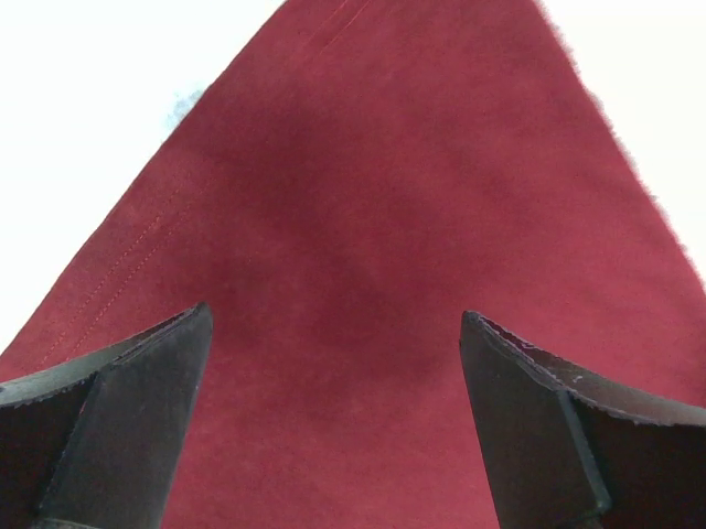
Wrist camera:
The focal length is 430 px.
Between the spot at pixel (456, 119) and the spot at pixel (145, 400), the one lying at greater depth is the spot at pixel (456, 119).
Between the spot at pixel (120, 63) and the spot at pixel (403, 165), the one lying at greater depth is the spot at pixel (403, 165).
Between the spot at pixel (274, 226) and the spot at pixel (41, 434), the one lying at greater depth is the spot at pixel (274, 226).
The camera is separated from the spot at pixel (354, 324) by 198 mm.
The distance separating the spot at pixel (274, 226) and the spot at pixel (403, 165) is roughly 58 mm.
